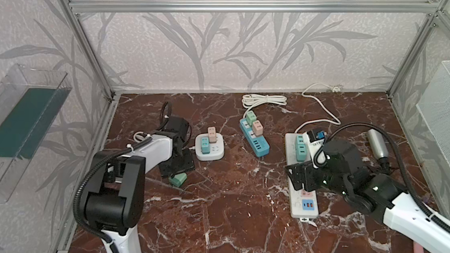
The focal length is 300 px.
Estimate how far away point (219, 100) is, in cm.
122.9
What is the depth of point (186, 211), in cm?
92.1
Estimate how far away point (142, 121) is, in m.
1.16
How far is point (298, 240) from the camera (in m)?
0.86
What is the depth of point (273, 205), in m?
0.93
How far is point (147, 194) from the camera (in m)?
0.96
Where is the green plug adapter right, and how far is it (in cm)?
(251, 117), 107.0 cm
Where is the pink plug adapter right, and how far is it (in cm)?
(257, 127), 103.8 cm
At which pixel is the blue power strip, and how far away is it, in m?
(258, 145), 1.048 m
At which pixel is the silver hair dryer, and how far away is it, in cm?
(378, 145), 104.3 cm
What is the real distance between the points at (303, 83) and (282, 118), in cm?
20.7
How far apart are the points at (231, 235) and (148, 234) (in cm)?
24.6
